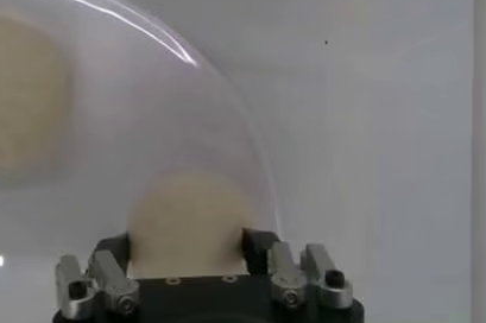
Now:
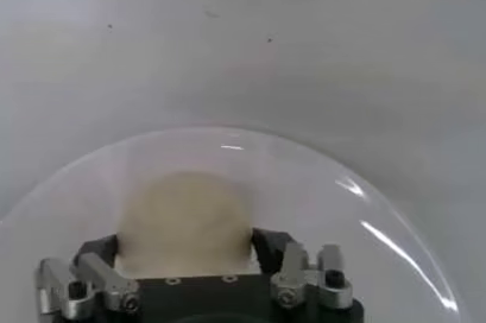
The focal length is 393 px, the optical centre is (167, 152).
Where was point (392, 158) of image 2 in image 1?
[222, 33]
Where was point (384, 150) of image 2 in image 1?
[215, 25]
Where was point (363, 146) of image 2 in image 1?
[195, 19]
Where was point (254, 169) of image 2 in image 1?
[79, 23]
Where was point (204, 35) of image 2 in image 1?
out of view
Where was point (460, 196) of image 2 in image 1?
[279, 73]
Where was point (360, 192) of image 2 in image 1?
[186, 54]
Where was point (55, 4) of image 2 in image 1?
out of view
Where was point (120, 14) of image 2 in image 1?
out of view
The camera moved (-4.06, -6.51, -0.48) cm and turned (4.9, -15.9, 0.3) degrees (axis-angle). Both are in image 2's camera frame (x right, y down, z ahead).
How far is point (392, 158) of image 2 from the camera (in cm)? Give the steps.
In image 1: (222, 33)
Lens distortion: small
Corrected for the turn = (222, 33) rotated by (-4.9, 15.9, -0.3) degrees = (338, 60)
Shift in y = 60 − 158 = -98 px
Pixels from centre = 60 − 152 = -92 px
Depth = (focal length × move down − pixels from centre × move ahead) ÷ shift = (393 × (-6.51) − (-92) × (-0.48)) ÷ (-98) = (-2558.43 − 44.16) ÷ (-98) = -2602.59 ÷ (-98) = 26.6 cm
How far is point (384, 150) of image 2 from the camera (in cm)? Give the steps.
In image 1: (215, 25)
Lens distortion: small
Corrected for the turn = (215, 25) rotated by (-4.9, 15.9, -0.3) degrees = (329, 53)
Shift in y = 53 − 150 = -97 px
Pixels from centre = 53 − 152 = -99 px
Depth = (focal length × move down − pixels from centre × move ahead) ÷ shift = (393 × (-6.51) − (-99) × (-0.48)) ÷ (-97) = (-2558.43 − 47.52) ÷ (-97) = -2605.95 ÷ (-97) = 26.9 cm
